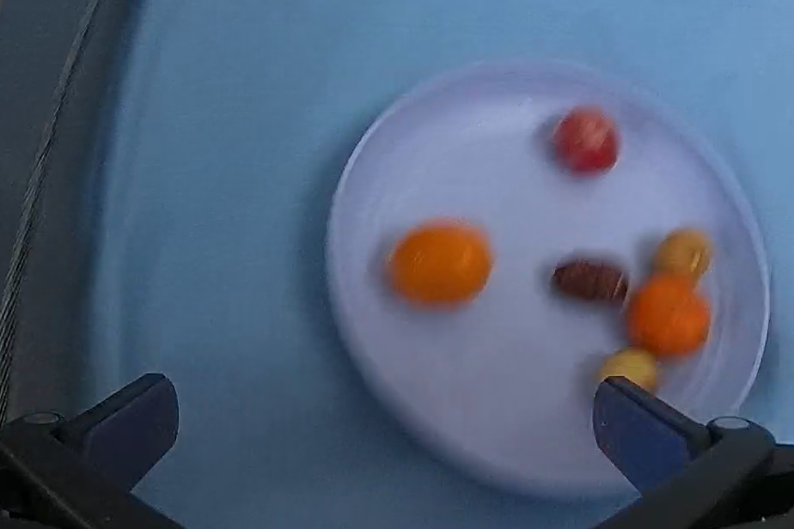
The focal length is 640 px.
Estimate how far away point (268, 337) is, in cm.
24.6
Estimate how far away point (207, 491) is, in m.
0.215
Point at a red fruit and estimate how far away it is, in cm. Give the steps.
Location: (587, 135)
Edge pixels: (585, 107), (585, 173)
Apparent span = 173 − 107 = 66 px
Real span ≈ 3.1 cm
Distance from the camera = focal length × real span ÷ apparent span = 640 × 3.1 ÷ 66 = 30.1 cm
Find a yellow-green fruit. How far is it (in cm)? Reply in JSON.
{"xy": [634, 360], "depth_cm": 24.0}
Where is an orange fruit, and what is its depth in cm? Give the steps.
Location: (439, 263)
Edge pixels: (387, 264), (491, 264)
Apparent span = 491 − 387 = 104 px
Real span ≈ 4.0 cm
Distance from the camera = focal length × real span ÷ apparent span = 640 × 4.0 ÷ 104 = 24.6 cm
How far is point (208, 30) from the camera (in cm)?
31.4
